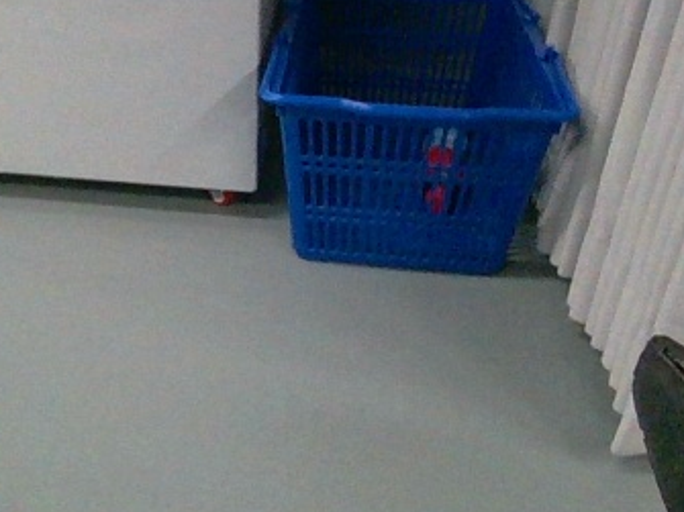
From this vantage point, how far off is the spot at <587, 315> in millimeters? Return JSON. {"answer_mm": 883}
Are the camera and the spot at <678, 68> separated by more than 300 millimetres? Return JSON. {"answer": true}
How far does the spot at <513, 139> lie from the point of view of this shot in millimeters? Return JSON. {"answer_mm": 893}
how far away is the spot at <262, 262> from the camera in this shot
Measure in millimeters. Return JSON. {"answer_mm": 1009}
How much distance separates the camera from the spot at <587, 141> in millimeters? Return JSON. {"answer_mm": 892}
If I'm looking through this camera, how far away is the spot at <670, 27> in millimeters? Return JSON. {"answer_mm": 722}
How far is the spot at <636, 139> from where the picture was taken in millimeters? Return JSON. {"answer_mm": 790}
